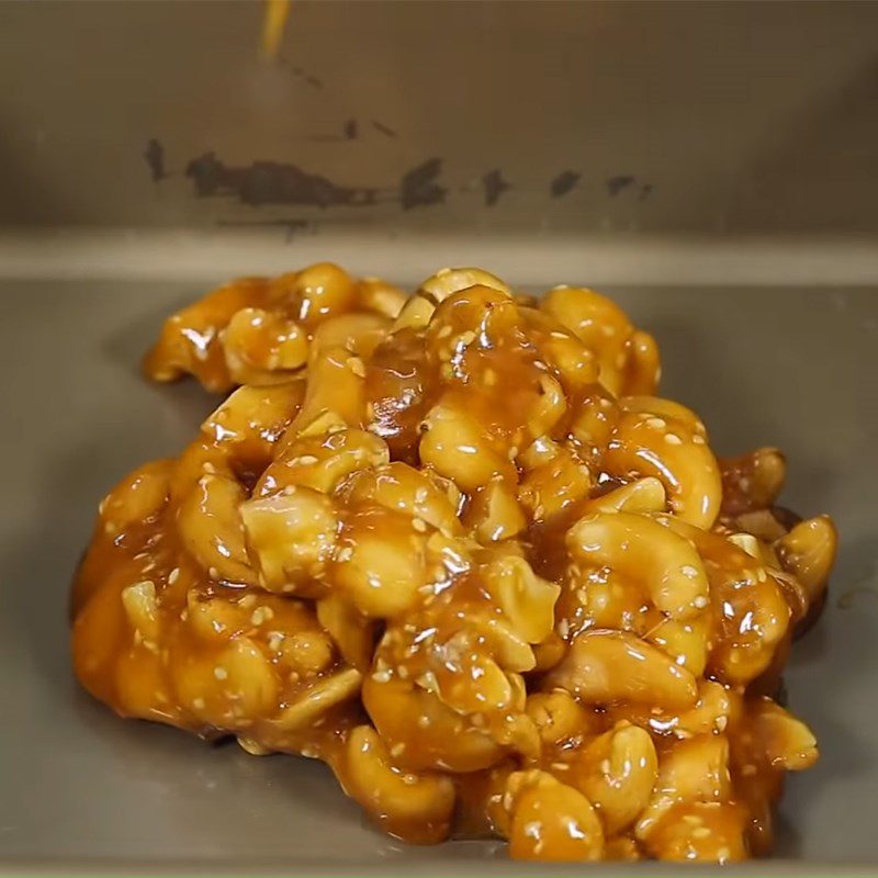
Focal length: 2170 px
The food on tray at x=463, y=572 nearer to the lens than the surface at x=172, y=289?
yes
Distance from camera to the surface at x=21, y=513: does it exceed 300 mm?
yes
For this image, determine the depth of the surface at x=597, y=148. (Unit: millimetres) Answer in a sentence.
The z-distance from the camera to the surface at x=597, y=148 is 555 mm.
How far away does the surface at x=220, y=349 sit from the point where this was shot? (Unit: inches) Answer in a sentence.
The surface at x=220, y=349 lies at roughly 20.2 in from the camera.
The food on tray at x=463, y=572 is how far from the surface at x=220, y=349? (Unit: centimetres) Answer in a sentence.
The distance separating the surface at x=220, y=349 and the food on tray at x=463, y=572 is roughly 13.0 cm.
